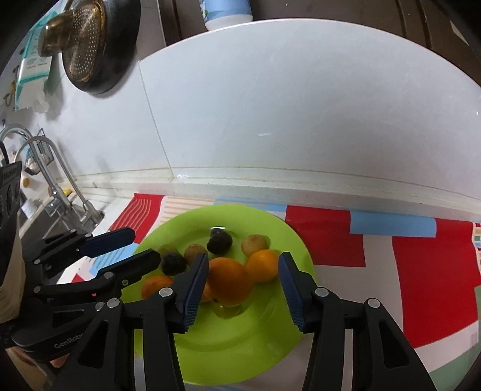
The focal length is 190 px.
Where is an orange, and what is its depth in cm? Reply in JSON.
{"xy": [261, 265], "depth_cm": 16.4}
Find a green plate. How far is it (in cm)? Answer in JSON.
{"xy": [219, 350], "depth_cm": 12.6}
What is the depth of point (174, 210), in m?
0.281
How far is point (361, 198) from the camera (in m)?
0.201
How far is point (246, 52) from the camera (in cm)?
14.2
